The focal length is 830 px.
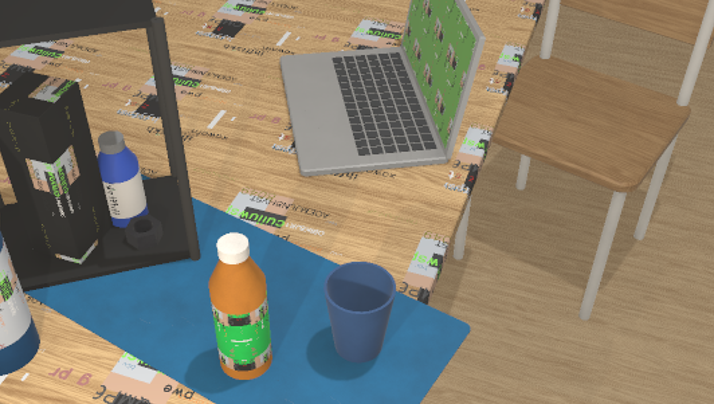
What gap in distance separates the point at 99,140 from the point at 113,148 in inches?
0.79

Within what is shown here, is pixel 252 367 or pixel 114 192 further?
pixel 114 192

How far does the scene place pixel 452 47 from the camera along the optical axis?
1135mm

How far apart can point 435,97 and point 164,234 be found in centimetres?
43.5

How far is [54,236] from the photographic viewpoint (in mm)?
976

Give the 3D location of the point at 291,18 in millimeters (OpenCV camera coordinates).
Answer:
(-115, -325, 1478)

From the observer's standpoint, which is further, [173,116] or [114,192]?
[114,192]

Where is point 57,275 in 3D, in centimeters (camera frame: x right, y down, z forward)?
(-35.5, 8.7, 97.9)

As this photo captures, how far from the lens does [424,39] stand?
1.257m

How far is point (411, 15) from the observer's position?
1.328m

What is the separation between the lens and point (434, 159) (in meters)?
1.156

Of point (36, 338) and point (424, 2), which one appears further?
point (424, 2)

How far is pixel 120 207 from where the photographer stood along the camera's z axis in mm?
1023

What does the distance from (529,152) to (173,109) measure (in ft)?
4.127

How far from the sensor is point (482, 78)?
1.335 meters

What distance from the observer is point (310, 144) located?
117.6 centimetres

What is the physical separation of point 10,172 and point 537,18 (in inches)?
37.71
